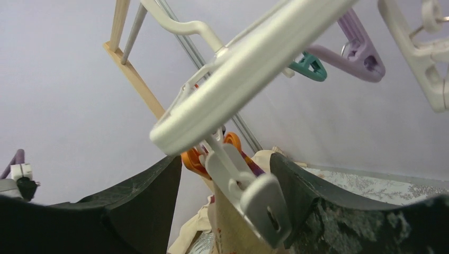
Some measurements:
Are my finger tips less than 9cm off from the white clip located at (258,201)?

Yes.

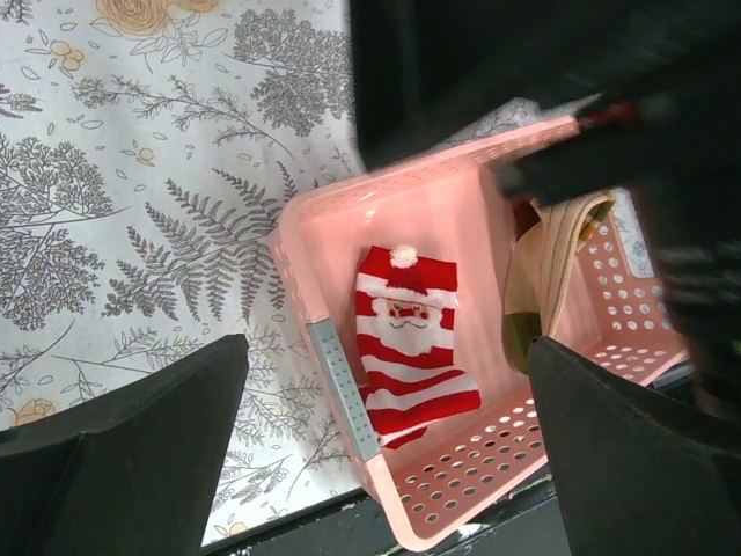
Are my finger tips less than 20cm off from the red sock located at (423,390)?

Yes.

